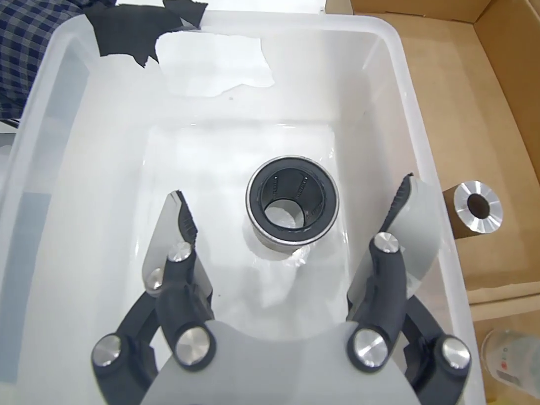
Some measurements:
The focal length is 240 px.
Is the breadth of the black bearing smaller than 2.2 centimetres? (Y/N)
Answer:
N
